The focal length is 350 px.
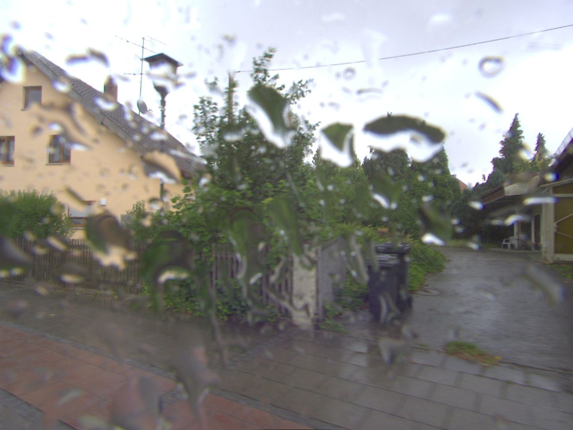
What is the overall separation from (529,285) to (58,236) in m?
10.6

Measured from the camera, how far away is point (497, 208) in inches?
952

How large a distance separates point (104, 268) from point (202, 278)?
8.70ft

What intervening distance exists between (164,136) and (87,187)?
1039cm

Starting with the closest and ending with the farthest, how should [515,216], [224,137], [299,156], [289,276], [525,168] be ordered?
[289,276]
[224,137]
[299,156]
[515,216]
[525,168]

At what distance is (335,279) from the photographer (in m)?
5.63

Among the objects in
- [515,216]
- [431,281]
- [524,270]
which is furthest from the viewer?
[515,216]

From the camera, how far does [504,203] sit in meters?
24.0

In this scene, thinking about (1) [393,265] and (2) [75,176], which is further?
(2) [75,176]

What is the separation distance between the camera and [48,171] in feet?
48.8

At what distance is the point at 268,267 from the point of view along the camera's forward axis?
5.18 m

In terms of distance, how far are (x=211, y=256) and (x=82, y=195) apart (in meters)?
11.5

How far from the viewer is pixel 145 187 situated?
1421 cm

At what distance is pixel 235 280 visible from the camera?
631 centimetres

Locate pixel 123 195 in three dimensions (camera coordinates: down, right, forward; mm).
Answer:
(-752, -6609, 14351)

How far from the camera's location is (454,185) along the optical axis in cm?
3338

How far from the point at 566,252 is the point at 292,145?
9612 millimetres

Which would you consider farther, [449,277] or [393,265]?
[449,277]

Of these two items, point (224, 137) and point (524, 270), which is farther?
point (524, 270)

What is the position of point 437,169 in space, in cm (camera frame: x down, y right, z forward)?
(-468, 1624, 3771)

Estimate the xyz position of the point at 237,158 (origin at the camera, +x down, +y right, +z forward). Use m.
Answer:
(-0.88, -0.80, 5.80)

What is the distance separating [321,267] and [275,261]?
65 cm

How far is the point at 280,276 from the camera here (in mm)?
5107
